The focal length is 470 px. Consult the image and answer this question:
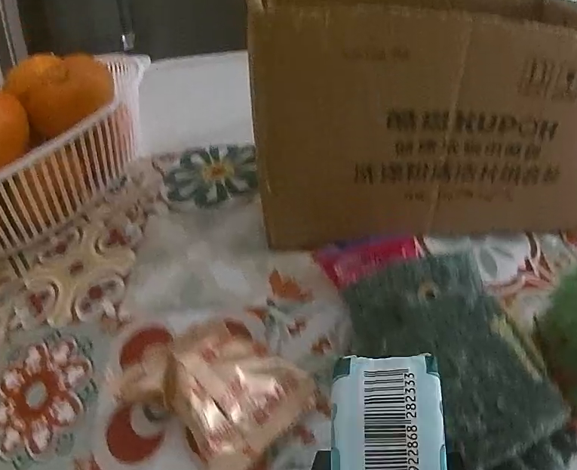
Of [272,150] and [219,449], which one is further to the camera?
[272,150]

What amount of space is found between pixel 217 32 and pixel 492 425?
63.9cm

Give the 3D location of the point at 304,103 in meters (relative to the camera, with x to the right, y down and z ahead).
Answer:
(0.006, -0.066, 0.229)

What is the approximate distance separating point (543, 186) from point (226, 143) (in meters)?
0.269

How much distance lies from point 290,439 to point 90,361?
0.126 m

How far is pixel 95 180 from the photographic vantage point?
0.351 meters

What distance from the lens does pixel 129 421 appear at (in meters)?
0.213

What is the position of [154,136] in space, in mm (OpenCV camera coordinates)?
(-135, -102, 447)

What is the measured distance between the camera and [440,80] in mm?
222

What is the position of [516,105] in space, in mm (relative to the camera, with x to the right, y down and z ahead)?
(120, -78, 229)

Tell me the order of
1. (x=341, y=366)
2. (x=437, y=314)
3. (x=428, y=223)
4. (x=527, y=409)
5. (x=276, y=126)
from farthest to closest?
(x=428, y=223), (x=276, y=126), (x=437, y=314), (x=527, y=409), (x=341, y=366)

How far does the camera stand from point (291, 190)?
0.263 meters

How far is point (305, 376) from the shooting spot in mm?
207

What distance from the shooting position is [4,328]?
0.273 metres

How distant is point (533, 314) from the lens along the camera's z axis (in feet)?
0.795

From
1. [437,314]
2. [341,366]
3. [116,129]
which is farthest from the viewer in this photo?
[116,129]

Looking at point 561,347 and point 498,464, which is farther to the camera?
point 561,347

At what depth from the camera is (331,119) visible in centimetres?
23.5

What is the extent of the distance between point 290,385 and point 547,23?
342mm

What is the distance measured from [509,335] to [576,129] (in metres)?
0.145

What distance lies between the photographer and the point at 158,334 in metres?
0.254

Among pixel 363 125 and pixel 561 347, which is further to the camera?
pixel 363 125

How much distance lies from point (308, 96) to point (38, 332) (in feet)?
0.699
